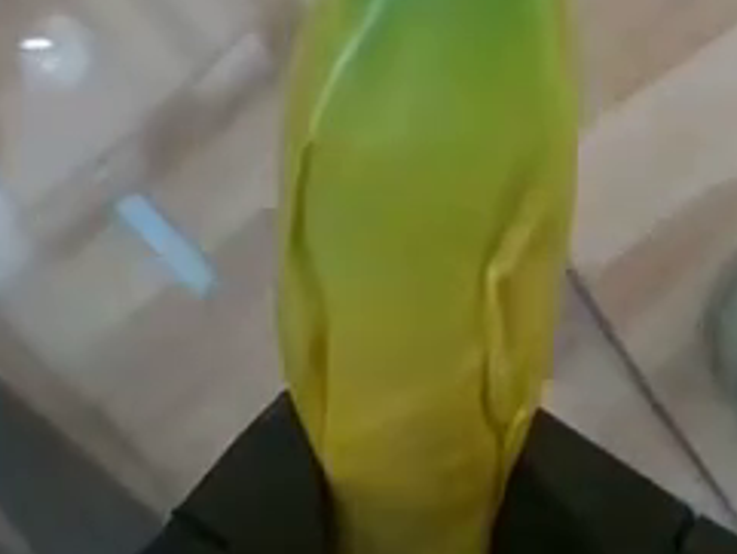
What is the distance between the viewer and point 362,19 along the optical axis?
0.07m

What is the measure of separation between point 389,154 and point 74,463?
288mm

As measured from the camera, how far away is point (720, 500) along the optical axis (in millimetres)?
387

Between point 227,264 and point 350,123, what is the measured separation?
0.24m

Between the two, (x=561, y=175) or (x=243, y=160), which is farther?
(x=243, y=160)

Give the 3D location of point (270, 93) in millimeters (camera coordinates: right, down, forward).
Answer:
(-29, -53, 286)

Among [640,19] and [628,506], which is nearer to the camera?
[628,506]

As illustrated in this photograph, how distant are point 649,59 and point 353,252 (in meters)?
0.24

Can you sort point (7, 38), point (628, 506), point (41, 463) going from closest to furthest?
point (628, 506)
point (7, 38)
point (41, 463)

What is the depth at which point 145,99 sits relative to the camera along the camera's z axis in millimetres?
283

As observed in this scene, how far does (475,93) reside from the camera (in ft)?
0.25

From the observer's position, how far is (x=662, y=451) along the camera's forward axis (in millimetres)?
371

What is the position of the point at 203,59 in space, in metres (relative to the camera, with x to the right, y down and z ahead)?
(-0.047, -0.062, 0.279)

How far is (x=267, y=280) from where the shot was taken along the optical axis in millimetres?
314

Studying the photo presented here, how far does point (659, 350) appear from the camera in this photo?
1.142 feet

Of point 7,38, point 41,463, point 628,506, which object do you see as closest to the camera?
point 628,506

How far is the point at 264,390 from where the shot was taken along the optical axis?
332 millimetres

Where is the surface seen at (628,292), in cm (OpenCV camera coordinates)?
(8.6, 0.5, 33.6)

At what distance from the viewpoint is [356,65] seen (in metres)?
0.08

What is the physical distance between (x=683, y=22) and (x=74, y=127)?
181mm

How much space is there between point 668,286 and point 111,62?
193mm

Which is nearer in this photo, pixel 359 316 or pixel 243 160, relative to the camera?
pixel 359 316

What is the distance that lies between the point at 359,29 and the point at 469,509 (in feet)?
0.14
